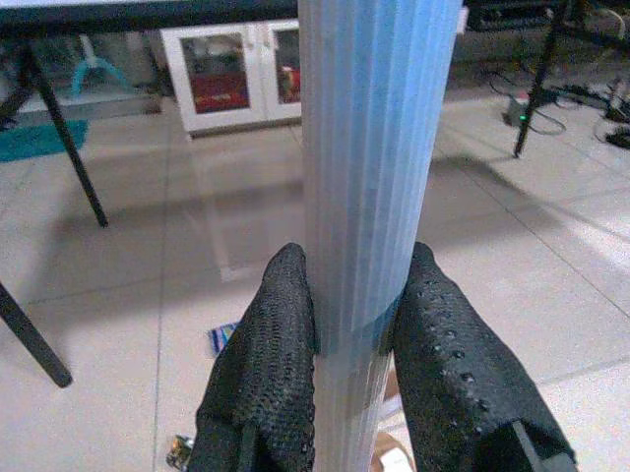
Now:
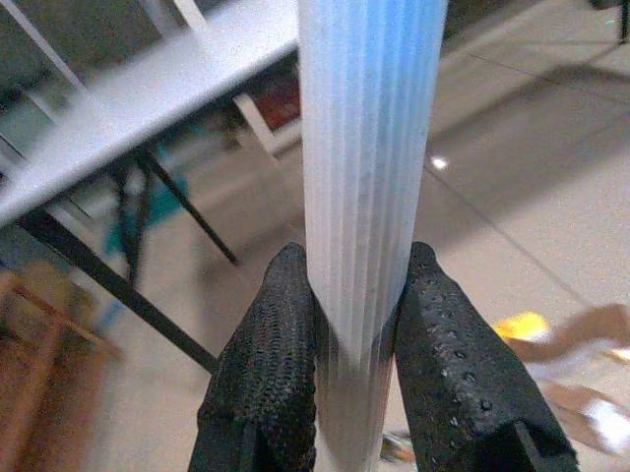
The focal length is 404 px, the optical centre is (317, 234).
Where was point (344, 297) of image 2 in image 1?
moved
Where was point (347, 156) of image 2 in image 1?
moved
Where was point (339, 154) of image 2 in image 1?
moved
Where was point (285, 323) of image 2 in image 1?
on the gripper
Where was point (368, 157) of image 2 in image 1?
moved
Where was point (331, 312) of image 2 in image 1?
moved
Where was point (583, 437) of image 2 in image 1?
out of view
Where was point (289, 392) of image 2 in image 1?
on the gripper
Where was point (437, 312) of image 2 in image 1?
on the gripper
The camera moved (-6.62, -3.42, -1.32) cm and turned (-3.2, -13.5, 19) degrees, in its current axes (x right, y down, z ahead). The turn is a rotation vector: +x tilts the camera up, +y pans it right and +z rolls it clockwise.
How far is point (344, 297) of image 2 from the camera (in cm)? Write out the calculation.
Match in image 1: it moved, so can't triangulate
Estimated depth ≈ 7.5 cm
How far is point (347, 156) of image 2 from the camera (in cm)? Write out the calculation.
Match in image 1: it moved, so can't triangulate
Estimated depth ≈ 6.2 cm
